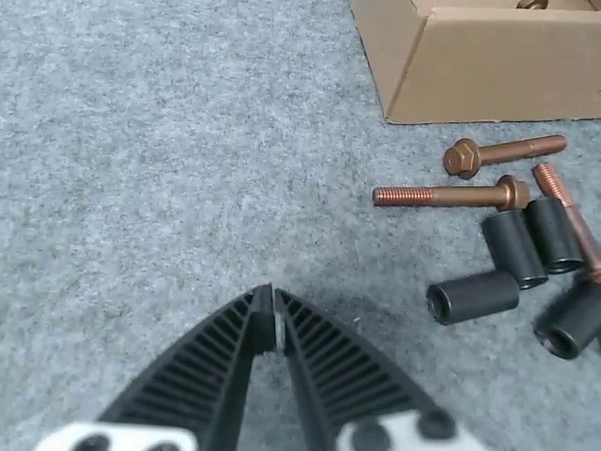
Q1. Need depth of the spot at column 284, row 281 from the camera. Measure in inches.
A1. around 7.5 inches

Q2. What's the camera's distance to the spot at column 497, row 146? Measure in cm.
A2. around 22.4 centimeters

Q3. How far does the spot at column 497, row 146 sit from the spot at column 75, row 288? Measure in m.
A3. around 0.215 meters

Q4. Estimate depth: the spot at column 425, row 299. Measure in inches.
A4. around 7.6 inches

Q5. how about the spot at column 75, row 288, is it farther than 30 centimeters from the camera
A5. no

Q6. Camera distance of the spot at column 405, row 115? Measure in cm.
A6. around 23.6 centimeters

